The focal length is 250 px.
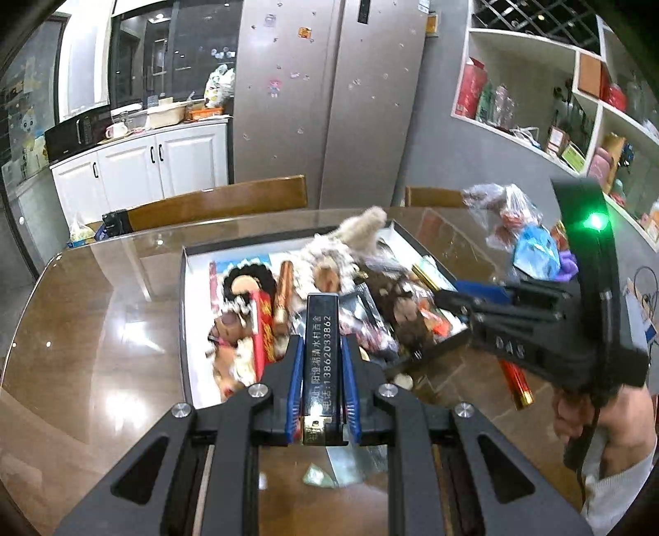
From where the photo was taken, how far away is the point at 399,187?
1420 mm

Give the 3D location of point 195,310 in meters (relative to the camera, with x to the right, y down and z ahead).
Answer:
(-0.143, 0.038, 0.255)

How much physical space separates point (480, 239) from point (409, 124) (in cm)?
106.5

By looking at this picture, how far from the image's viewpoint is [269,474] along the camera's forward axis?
0.152m

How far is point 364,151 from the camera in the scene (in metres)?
1.185

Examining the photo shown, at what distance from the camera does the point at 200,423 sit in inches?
2.46

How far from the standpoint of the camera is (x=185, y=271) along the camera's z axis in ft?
0.870

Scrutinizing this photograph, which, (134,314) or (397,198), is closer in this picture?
(134,314)

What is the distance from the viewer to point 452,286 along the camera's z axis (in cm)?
29.5

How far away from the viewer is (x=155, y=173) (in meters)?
1.221

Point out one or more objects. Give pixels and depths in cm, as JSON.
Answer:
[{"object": "slim black lighter", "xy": [322, 330], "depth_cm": 11.7}]

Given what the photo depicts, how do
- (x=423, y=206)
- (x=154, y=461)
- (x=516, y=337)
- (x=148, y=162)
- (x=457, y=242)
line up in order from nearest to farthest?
1. (x=154, y=461)
2. (x=516, y=337)
3. (x=457, y=242)
4. (x=423, y=206)
5. (x=148, y=162)

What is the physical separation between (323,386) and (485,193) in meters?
0.827

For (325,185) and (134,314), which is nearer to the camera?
(134,314)

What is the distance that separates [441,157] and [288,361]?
51.30 inches

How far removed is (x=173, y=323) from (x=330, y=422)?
0.233 meters

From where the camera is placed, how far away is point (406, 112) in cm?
108.2

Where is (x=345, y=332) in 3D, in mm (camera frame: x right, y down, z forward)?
(17, 43, 192)
